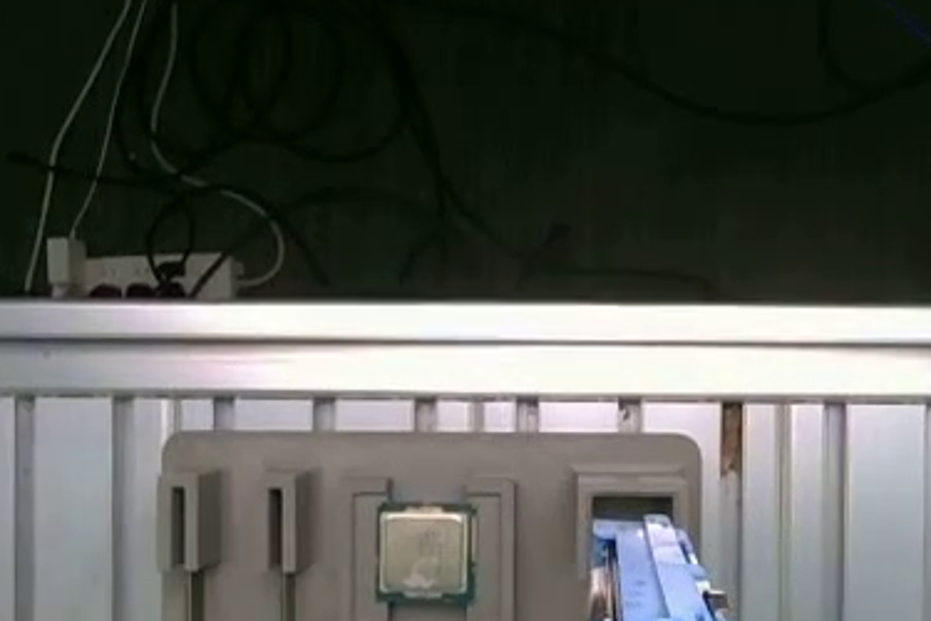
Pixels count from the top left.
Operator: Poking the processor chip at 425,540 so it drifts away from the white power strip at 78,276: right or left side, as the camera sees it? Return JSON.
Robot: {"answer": "left"}
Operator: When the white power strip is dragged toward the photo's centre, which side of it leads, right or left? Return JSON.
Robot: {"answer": "right"}
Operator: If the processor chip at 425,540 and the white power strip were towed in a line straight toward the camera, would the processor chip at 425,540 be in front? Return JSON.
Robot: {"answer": "yes"}
